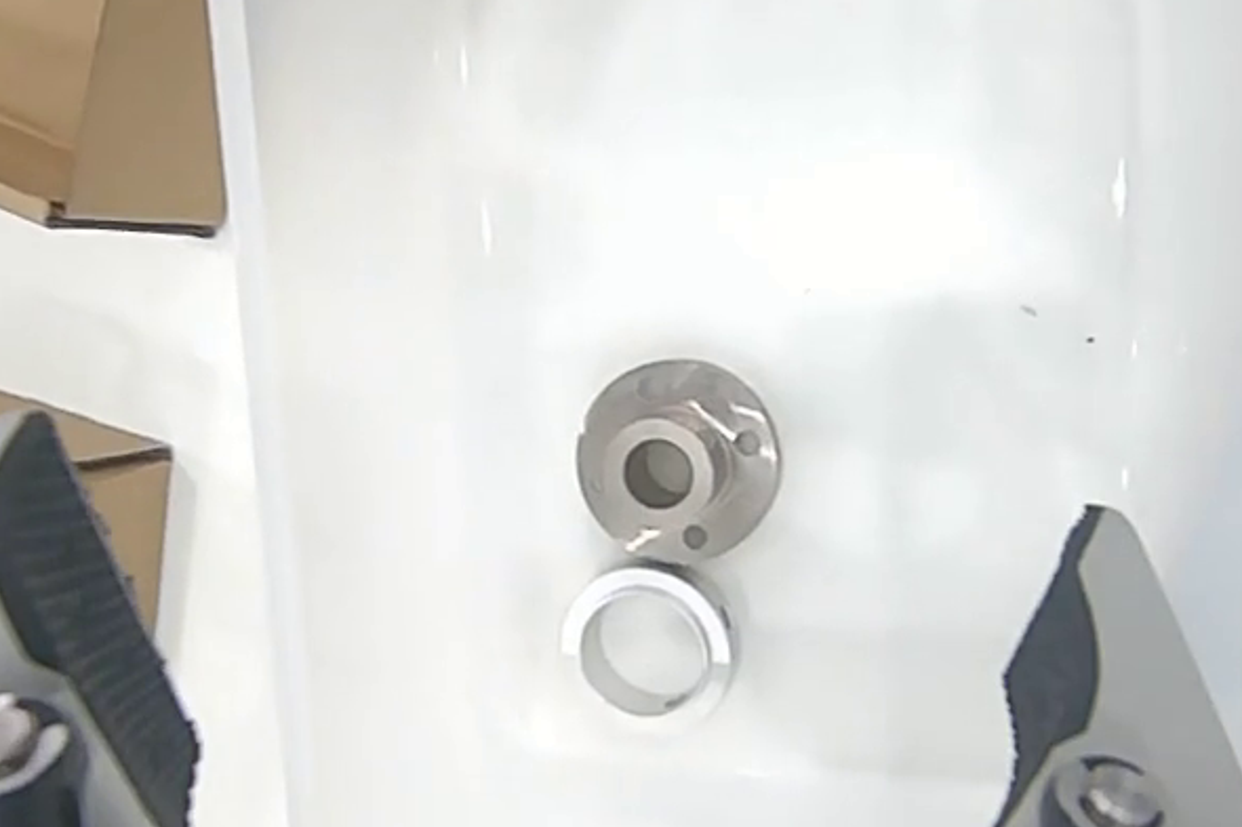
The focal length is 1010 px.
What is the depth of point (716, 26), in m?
0.259
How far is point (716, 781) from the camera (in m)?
0.293
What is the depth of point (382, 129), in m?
0.261
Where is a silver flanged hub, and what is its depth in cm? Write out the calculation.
Location: (678, 445)
Edge pixels: (577, 461), (777, 461)
Size in the image = 777 - 577 = 200 px
Real size ≈ 5.3 cm
Depth = focal length * real size / size in the image = 1010 * 5.3 / 200 = 26.8 cm
